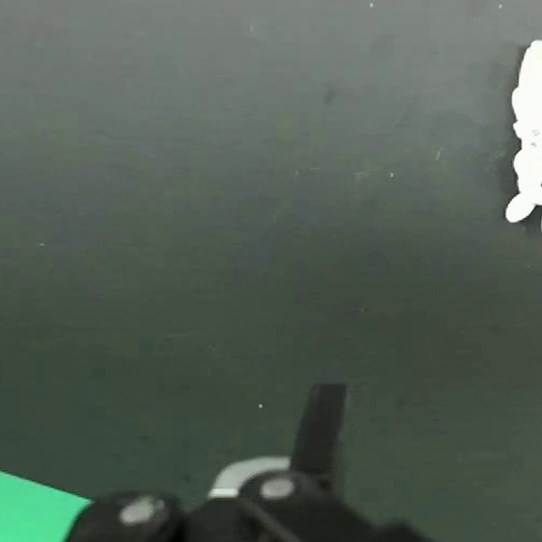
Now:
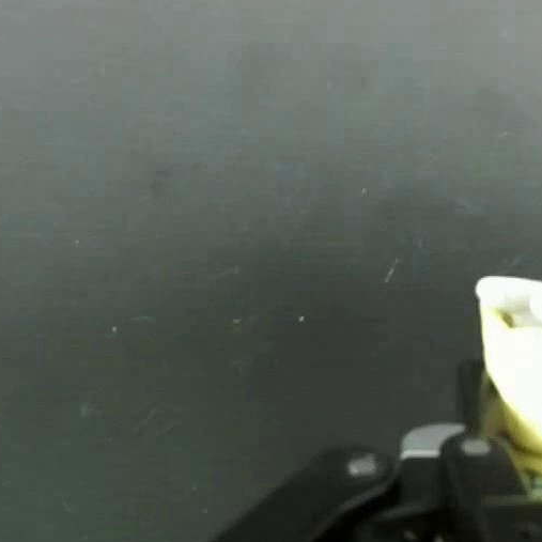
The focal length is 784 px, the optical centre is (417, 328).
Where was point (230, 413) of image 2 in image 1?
[350, 223]
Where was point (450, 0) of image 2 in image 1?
[477, 17]
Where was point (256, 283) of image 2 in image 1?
[370, 153]
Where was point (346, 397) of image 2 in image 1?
[411, 218]
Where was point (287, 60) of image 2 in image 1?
[396, 41]
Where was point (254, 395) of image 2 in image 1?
[363, 213]
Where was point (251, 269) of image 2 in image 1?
[369, 146]
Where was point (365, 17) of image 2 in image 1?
[436, 23]
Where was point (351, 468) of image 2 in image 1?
on the gripper
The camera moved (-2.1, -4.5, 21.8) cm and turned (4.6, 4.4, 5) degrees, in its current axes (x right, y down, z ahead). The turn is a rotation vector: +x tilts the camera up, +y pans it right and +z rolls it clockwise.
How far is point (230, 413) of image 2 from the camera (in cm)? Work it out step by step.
Match in image 1: (350, 223)
Lens distortion: small
Corrected for the turn = (350, 223) rotated by (-4.6, -4.4, -5) degrees = (283, 295)
Disparity in y = 295 - 413 = -118 px
Pixels from centre = 295 - 328 = -33 px
Depth = (focal length · move down - pixels from centre · move ahead) / disparity = (784 · (-4.5) - (-33) · 21.8) / (-118) = (-3528 - (-719.4)) / (-118) = -2808.6 / (-118) = 23.8 cm
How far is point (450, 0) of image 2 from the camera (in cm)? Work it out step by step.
Match in image 1: (477, 17)
Lens distortion: small
Corrected for the turn = (477, 17) rotated by (-4.6, -4.4, -5) degrees = (392, 87)
Disparity in y = 87 - 0 = 87 px
Pixels from centre = 87 - 328 = -241 px
Depth = (focal length · move down - pixels from centre · move ahead) / disparity = (784 · (-4.5) - (-241) · 21.8) / 87 = (-3528 - (-5253.8)) / 87 = 1725.8 / 87 = 19.8 cm
